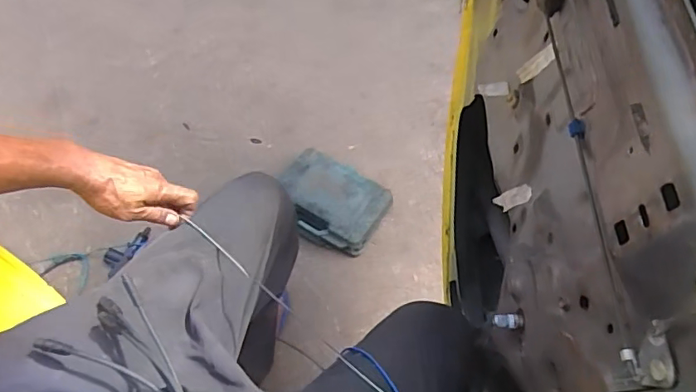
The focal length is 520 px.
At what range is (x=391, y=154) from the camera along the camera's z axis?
50.95 inches

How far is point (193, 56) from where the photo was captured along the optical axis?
4.596 ft

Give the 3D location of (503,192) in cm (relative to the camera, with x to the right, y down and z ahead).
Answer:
(16.6, -0.4, 56.6)

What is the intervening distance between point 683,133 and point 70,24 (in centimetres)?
165.0

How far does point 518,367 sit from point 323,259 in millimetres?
680

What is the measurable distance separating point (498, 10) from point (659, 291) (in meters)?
0.451

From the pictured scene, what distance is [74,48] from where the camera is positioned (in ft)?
4.788

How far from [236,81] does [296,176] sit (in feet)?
1.192

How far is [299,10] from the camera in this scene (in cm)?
153.9

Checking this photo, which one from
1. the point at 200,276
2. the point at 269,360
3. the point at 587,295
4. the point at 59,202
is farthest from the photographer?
the point at 59,202

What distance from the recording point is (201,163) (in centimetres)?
126.4

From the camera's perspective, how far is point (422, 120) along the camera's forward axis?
137.0cm

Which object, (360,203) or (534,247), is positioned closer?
(534,247)

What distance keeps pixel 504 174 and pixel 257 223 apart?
0.969 feet

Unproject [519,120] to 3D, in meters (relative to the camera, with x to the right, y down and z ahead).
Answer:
(0.177, -0.078, 0.547)

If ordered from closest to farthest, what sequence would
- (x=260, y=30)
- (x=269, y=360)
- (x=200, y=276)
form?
(x=200, y=276) < (x=269, y=360) < (x=260, y=30)

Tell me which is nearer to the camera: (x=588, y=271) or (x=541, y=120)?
(x=588, y=271)

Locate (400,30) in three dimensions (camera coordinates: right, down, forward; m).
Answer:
(0.147, -0.466, 1.488)

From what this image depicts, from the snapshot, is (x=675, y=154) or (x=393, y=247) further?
(x=393, y=247)

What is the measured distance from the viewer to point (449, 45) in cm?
146.4

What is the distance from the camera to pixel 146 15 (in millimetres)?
1492

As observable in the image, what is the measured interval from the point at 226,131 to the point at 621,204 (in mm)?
1108

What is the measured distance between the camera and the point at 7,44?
1.460 metres
